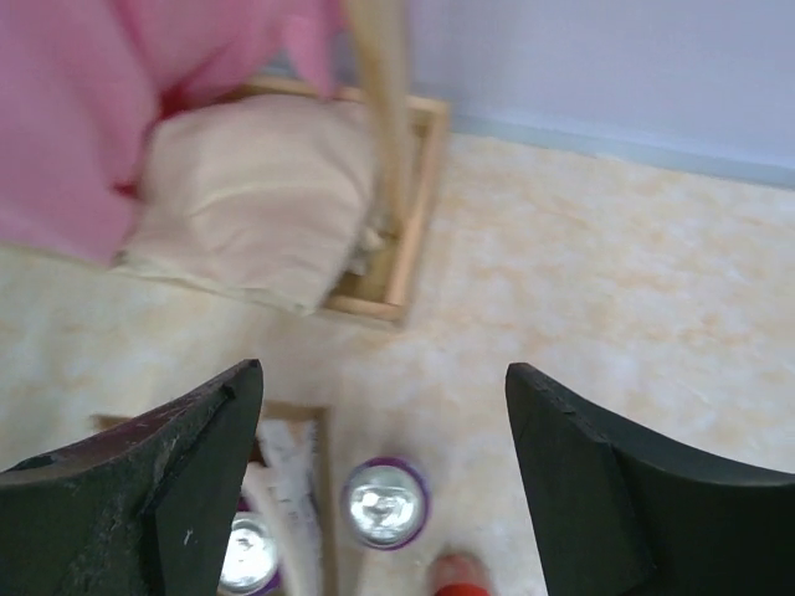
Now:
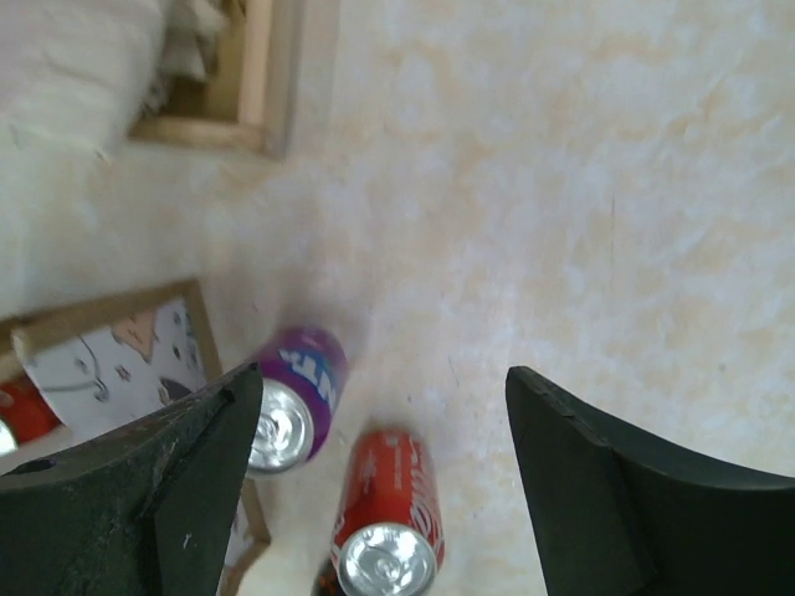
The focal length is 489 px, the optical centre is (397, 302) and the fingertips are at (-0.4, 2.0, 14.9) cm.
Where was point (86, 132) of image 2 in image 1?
[304, 296]
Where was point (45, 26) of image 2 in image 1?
[296, 240]
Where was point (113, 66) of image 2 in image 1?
[325, 261]
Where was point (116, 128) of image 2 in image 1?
[319, 295]
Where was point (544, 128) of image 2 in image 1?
[589, 328]
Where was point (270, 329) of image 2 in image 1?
[374, 454]
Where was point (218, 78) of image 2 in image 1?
[369, 276]
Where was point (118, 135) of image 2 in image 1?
[319, 300]
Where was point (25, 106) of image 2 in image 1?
[276, 279]
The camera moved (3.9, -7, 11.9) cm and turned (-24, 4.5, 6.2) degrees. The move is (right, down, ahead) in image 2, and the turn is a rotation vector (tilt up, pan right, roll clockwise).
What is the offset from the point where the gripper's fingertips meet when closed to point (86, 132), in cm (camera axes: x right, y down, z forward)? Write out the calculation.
Match in image 1: (304, 296)
Lens distortion: small
With the camera's turn undone = (304, 296) rotated by (24, -4.5, -6.2) degrees = (240, 89)
Parallax in x = 240 − 86 = 154 px
Pixels from centre = 240 − 397 = -157 px
Depth = (focal length × move right − pixels from centre × move ahead) / parallax = (489 × 3.9 − (-157) × 11.9) / 154 = (1907.1 − (-1868.3)) / 154 = 3775.4 / 154 = 24.5 cm
Right of the camera ≈ -15.8 cm
Down from the camera ≈ -8.6 cm
From the fingertips = (right, down, depth) − fingertips = (-15.8, -8.6, 24.5) − (-0.4, 2.0, 14.9) = (-15.4, -10.6, 9.6) cm
If I closed now, would that point be between the fingertips? no
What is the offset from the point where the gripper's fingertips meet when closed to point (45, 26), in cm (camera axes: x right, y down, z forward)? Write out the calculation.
Match in image 1: (296, 240)
Lens distortion: small
With the camera's turn undone = (296, 240) rotated by (24, -4.5, -6.2) degrees = (216, 18)
Parallax in x = 216 − 45 = 171 px
Pixels from centre = 216 − 397 = -181 px
Depth = (focal length × move right − pixels from centre × move ahead) / parallax = (489 × 3.9 − (-181) × 11.9) / 171 = (1907.1 − (-2153.9)) / 171 = 4061 / 171 = 23.7 cm
Right of the camera ≈ -17.3 cm
Down from the camera ≈ -13.5 cm
From the fingertips = (right, down, depth) − fingertips = (-17.3, -13.5, 23.7) − (-0.4, 2.0, 14.9) = (-16.9, -15.5, 8.8) cm
If I closed now, would that point be between the fingertips? no
